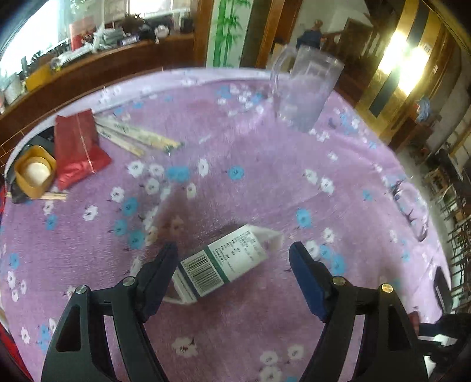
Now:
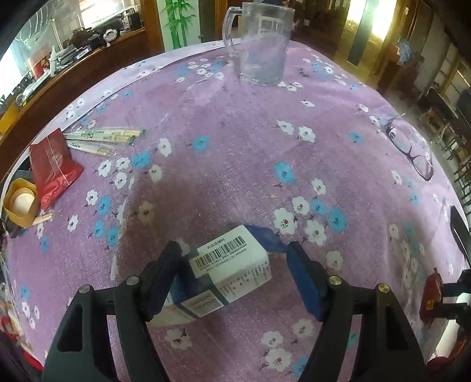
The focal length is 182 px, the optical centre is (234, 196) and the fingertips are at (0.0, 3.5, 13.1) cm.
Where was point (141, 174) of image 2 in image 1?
[178, 188]
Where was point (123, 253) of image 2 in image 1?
[149, 260]
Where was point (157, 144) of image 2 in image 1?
[197, 163]
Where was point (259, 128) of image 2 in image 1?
[288, 171]
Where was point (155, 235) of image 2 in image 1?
[181, 250]
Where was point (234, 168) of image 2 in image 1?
[263, 204]
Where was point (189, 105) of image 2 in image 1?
[229, 132]
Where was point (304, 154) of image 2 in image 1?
[322, 203]
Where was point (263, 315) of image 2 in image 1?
[265, 335]
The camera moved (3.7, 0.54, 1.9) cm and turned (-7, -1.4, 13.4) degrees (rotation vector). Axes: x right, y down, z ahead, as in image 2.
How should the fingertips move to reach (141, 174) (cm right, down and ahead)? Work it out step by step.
Match in image 1: (178, 188)
Lens distortion: too large to triangulate
Depth by eye ~ 16.8 cm
Right of the camera ~ -9.5 cm
Down from the camera ~ -2.3 cm
Offset = (right, down, depth) - fingertips = (-9.5, -2.3, 16.8) - (0.0, 3.5, 13.1) = (-9.5, -5.8, 3.7) cm
Would the fingertips close on that exact spot? no
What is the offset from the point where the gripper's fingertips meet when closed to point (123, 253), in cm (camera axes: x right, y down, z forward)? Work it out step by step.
Match in image 1: (149, 260)
Lens distortion: too large to triangulate
Depth by eye ~ 13.6 cm
Right of the camera ~ -10.1 cm
Down from the camera ~ 5.2 cm
Offset = (right, down, depth) - fingertips = (-10.1, 5.2, 13.6) - (0.0, 3.5, 13.1) = (-10.1, 1.7, 0.5) cm
Would the fingertips close on that exact spot? no
